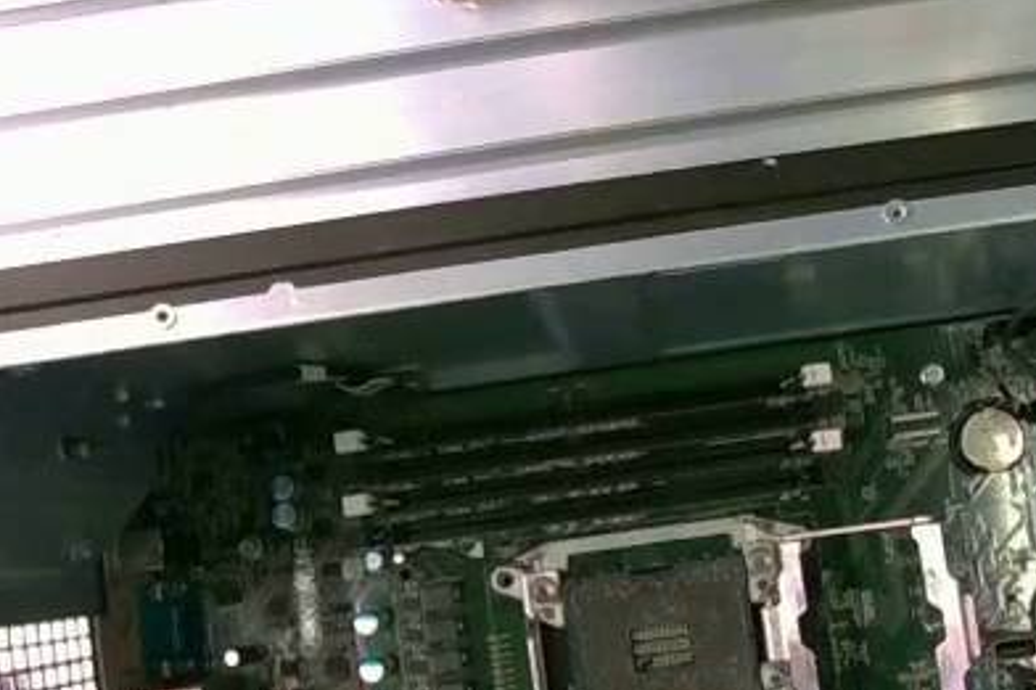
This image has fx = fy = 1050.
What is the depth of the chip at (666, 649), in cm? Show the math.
True size: about 5.9 cm
Edge pixels: (569, 662), (753, 638)
Apparent size = sqrt((753 - 569)^2 + (662 - 638)^2) = 186 px
Distance from the camera = focal length * true size / apparent size = 1050 * 5.9 / 186 = 33.3 cm
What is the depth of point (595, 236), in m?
0.194
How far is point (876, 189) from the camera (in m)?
0.193
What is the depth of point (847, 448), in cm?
33.9
